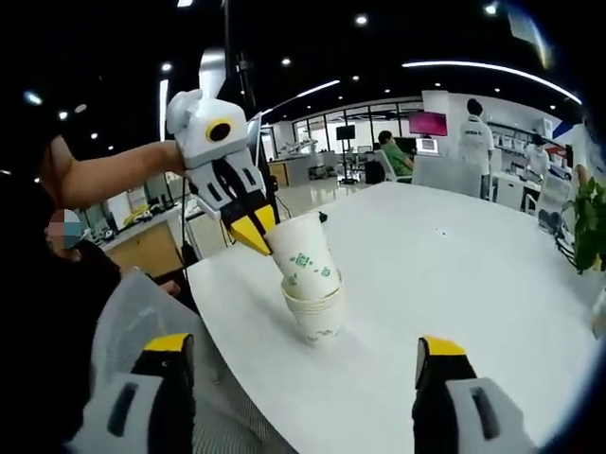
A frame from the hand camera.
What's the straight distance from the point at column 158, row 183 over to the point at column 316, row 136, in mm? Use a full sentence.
The estimated distance from the point at column 316, row 136 to the point at column 158, row 183 is 4995 mm.

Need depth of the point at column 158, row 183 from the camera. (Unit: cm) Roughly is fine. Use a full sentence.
The point at column 158, row 183 is at a depth of 451 cm.

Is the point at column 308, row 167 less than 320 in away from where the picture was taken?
yes

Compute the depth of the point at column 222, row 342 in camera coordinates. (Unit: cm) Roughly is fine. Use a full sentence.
From where the picture was taken, the point at column 222, row 342 is about 28 cm away.

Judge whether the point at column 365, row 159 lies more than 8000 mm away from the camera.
no

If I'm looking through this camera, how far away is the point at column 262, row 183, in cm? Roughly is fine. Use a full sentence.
The point at column 262, row 183 sits 22 cm from the camera.

